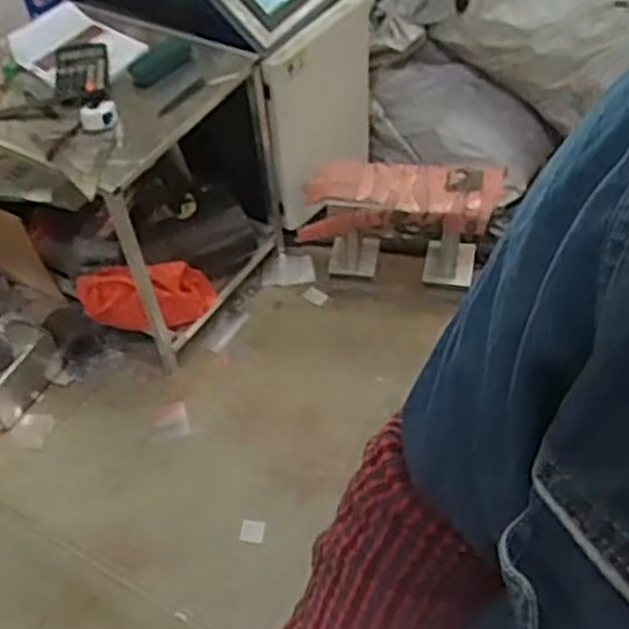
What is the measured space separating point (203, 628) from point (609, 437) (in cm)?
145.8

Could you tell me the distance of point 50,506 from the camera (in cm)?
169.1

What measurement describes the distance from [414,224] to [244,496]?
2.447 feet

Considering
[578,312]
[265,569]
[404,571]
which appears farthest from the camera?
[265,569]

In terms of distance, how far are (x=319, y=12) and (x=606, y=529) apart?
180.2 centimetres

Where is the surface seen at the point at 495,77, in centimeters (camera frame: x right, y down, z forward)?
(43.9, -57.8, 203.7)

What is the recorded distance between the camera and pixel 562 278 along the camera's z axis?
23.4 cm

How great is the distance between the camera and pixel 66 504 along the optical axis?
66.69 inches

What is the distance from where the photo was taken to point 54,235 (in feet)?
6.394

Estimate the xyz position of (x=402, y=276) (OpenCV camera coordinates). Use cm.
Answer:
(21.9, -9.4, 205.6)

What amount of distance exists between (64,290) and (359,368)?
78.3 cm

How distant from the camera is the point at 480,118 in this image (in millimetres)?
2091

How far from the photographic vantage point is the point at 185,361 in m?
1.967

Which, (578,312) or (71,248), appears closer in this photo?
(578,312)

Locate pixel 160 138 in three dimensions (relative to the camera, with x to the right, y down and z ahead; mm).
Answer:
(-312, -349, 1585)

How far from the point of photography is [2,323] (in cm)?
178.2

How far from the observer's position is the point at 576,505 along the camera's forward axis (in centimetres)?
23.4

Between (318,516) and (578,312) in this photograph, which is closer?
(578,312)

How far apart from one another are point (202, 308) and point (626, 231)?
1693 mm

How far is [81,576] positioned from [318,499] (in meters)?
0.532

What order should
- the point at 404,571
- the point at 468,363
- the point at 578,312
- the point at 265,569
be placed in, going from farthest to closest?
the point at 265,569
the point at 404,571
the point at 468,363
the point at 578,312

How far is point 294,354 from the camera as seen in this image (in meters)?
1.959

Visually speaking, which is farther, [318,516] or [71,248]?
[71,248]
